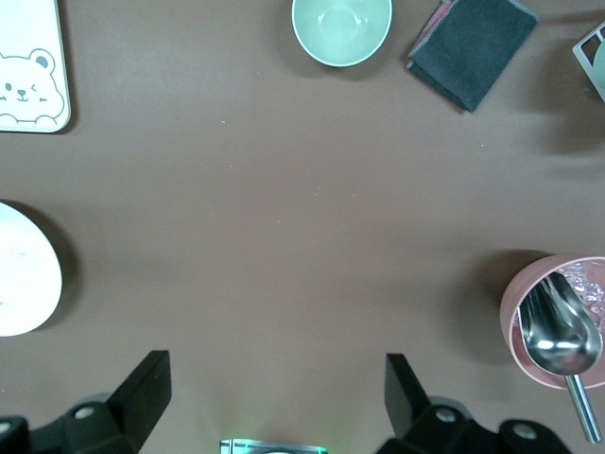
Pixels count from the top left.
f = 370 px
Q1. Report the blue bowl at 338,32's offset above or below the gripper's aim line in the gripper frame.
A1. Up: 28 centimeters.

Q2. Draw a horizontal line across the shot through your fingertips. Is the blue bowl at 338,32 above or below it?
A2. Above.

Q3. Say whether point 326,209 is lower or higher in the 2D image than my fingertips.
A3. Higher.

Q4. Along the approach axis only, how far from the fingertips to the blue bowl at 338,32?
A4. 34 centimeters.

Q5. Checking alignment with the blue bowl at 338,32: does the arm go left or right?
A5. Right.

